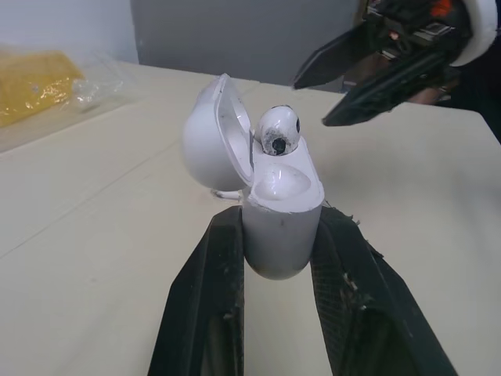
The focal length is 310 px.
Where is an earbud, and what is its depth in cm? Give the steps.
Location: (277, 132)
Edges: (256, 130), (299, 130)
Span in pixels = 299 - 256 = 43 px
Physical span ≈ 1.2 cm
Distance = focal length · physical span / span in pixels = 310 · 1.2 / 43 = 8.7 cm
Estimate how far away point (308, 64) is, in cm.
20.7
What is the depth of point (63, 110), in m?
0.441
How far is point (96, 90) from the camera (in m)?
0.460
